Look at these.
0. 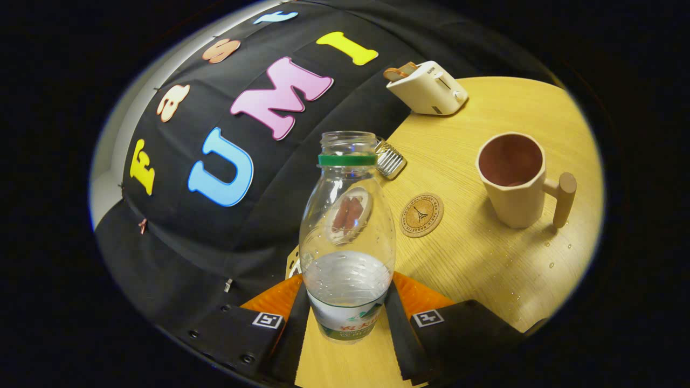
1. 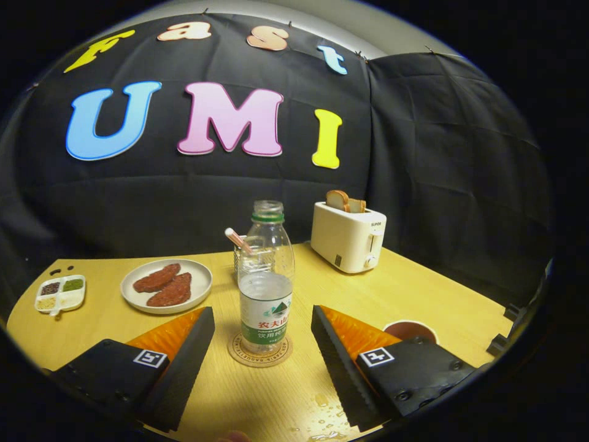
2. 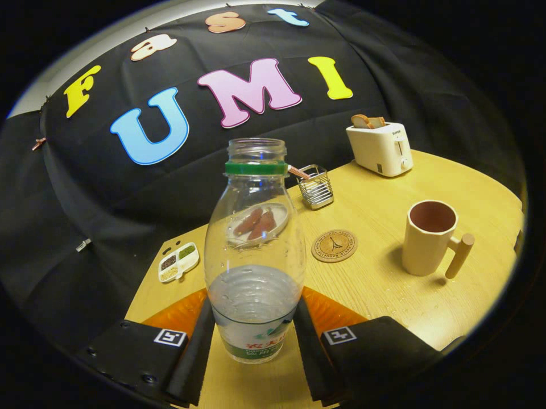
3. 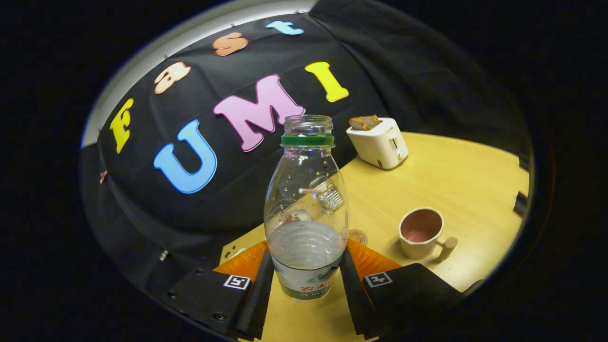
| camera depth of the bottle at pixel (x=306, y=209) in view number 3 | 0.089 meters |
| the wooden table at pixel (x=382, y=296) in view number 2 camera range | 0.209 meters |
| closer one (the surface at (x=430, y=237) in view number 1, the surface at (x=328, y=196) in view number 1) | The surface at (x=328, y=196) in view number 1 |
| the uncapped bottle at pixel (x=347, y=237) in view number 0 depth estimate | 0.087 meters |
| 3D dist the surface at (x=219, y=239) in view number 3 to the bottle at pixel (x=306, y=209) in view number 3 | 0.823 meters |
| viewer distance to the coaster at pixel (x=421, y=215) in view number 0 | 0.310 meters |
